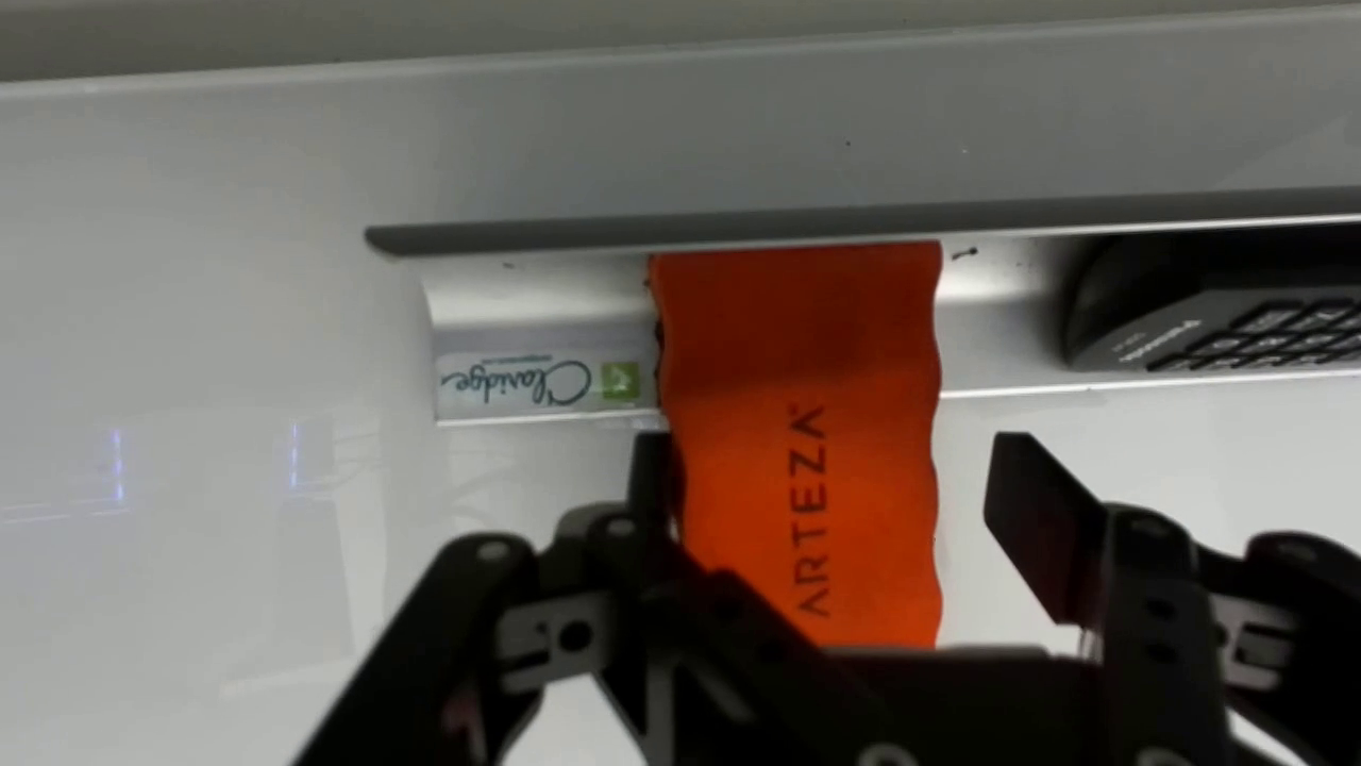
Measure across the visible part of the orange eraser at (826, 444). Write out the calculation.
Physical span ≈ 5.2 cm
Endpoints: (674, 444), (930, 444)
Apparent span = 930 − 674 = 256 px
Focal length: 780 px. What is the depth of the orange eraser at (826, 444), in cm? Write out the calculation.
Distance = focal length × physical span ÷ apparent span = 780 × 5.2 ÷ 256 = 15.8 cm
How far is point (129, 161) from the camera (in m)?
0.20
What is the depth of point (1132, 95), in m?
0.22
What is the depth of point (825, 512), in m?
0.16
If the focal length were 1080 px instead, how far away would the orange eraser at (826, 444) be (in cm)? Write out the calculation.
Distance = focal length × physical span ÷ apparent span = 1080 × 5.2 ÷ 256 = 21.9 cm
